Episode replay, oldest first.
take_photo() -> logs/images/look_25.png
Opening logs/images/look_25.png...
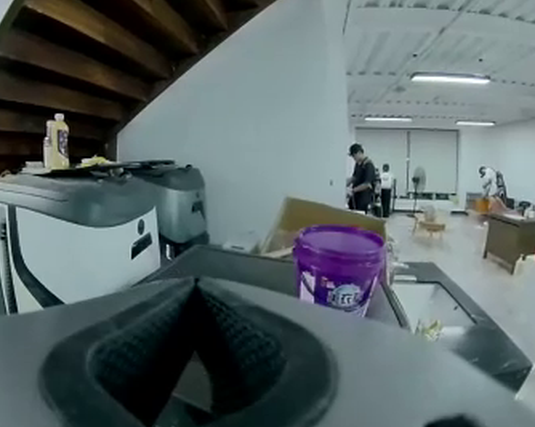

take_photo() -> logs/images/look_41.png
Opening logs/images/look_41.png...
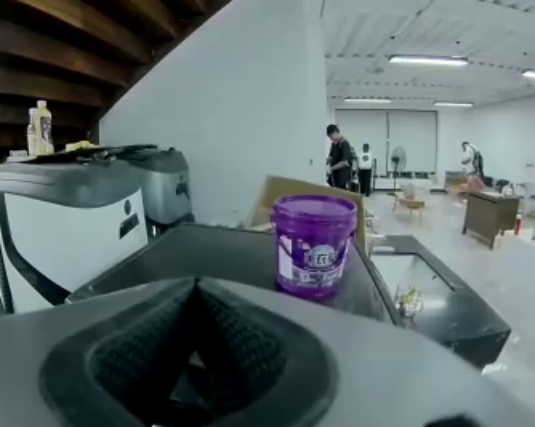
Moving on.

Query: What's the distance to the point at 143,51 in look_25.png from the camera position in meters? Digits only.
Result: 1.16
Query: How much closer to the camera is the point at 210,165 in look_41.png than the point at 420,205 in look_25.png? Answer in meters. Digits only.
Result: 4.19
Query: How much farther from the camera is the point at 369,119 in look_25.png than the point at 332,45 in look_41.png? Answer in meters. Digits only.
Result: 1.76
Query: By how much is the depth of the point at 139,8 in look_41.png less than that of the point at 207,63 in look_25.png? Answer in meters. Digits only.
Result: 0.59
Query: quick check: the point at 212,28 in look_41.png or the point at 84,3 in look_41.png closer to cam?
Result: point at 84,3 in look_41.png
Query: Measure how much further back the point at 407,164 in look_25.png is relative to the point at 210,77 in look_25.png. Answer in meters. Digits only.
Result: 3.82
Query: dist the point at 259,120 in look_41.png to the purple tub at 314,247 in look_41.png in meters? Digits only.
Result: 1.32
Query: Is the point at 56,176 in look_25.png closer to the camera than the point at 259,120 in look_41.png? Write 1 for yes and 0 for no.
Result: 1
